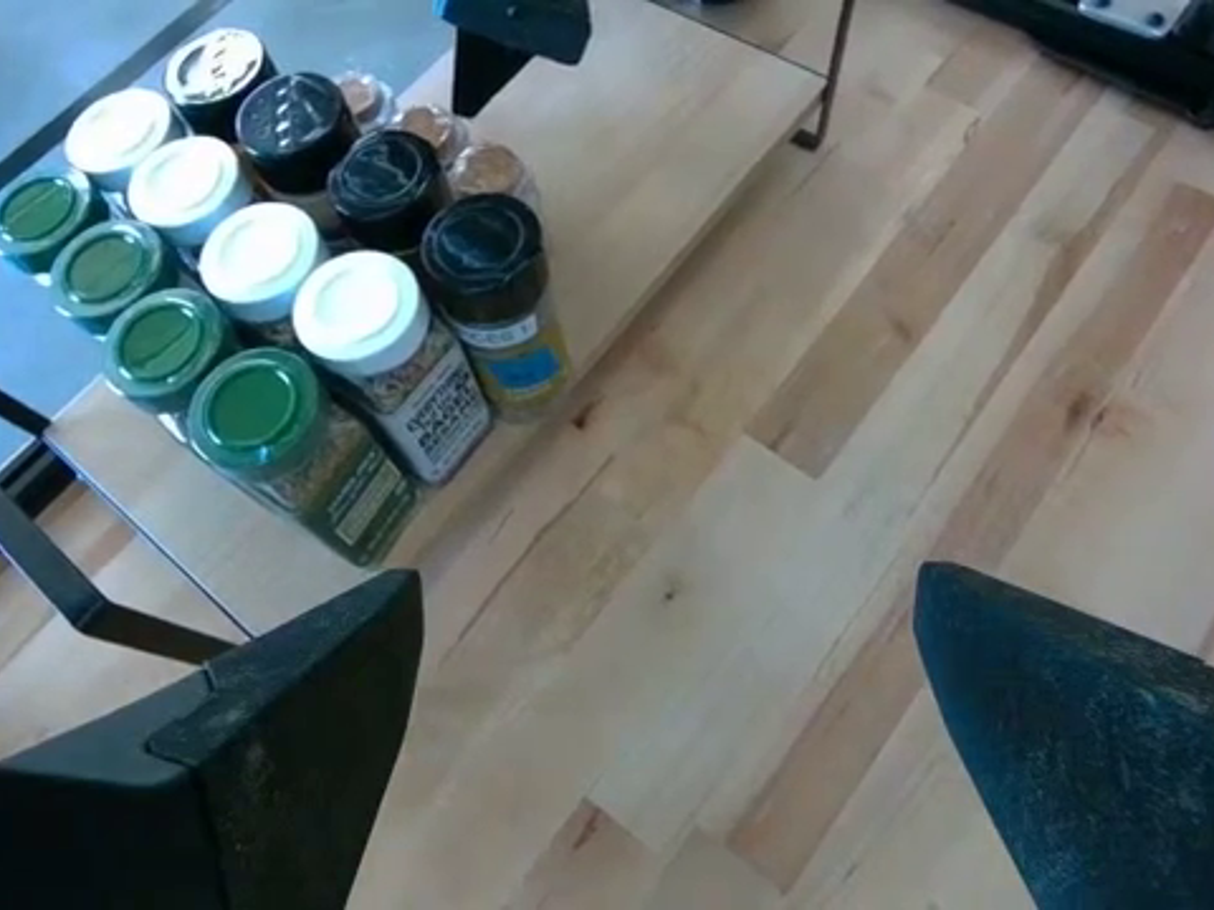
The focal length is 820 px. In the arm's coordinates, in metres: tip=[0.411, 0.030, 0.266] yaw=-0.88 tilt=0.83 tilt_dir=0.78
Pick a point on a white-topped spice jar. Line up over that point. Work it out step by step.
White-topped spice jar: at (373, 337)
Spot straight below the gripper: (668, 793)
Gap right in the image ≈ -0.092 m
Gap up in the image ≈ 0.129 m
Image right, in the arm's axes = (cos(yaw), sin(yaw)) = (cos(-0.88), sin(-0.88)) = (0.637, -0.771)
Image up, in the arm's axes = (-sin(yaw), cos(yaw)) = (0.771, 0.637)
Move = gap right · image right + gap up · image up = -0.092 · (0.637, -0.771) + 0.129 · (0.771, 0.637) = (0.041, 0.153) m
New position = tip + move = (0.411, 0.030) + (0.041, 0.153) = (0.452, 0.183) m
Distance to move = √(0.041² + 0.153²) = 0.158 m
Already lined up (within 0.02 m)? 0.158 ≥ 0.02, so no
